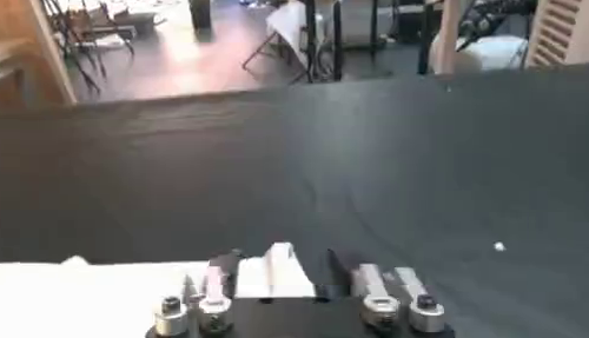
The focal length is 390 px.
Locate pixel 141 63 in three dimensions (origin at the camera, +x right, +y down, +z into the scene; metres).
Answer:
(-1.551, -1.076, 3.790)

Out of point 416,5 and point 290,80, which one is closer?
point 290,80

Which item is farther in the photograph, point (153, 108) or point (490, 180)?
point (153, 108)

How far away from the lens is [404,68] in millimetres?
3081

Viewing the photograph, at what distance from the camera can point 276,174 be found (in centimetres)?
34.2

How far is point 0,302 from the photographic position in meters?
0.217

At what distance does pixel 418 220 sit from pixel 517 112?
21.5 centimetres

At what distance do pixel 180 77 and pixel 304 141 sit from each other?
126.16 inches

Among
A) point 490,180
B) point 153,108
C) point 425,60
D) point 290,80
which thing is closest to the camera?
point 490,180

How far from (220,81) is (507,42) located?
81.41 inches

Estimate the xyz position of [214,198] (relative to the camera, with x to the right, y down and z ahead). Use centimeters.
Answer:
(-6.7, 2.5, 31.8)

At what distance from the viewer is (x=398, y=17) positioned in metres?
3.792

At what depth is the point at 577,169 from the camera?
0.321m

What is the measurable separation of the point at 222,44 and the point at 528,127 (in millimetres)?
4161

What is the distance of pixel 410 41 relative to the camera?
370.9cm

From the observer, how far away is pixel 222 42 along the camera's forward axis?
4.237 metres

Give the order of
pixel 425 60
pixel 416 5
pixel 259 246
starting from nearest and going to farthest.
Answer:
pixel 259 246, pixel 425 60, pixel 416 5

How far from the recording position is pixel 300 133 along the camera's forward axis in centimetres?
40.5

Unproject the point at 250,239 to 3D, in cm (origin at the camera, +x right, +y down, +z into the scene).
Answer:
(-3.2, 5.0, 27.3)

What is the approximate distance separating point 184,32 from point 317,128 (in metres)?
4.954

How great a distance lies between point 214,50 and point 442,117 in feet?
12.721

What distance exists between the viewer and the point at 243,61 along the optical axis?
11.679 ft

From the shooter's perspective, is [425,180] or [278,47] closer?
[425,180]
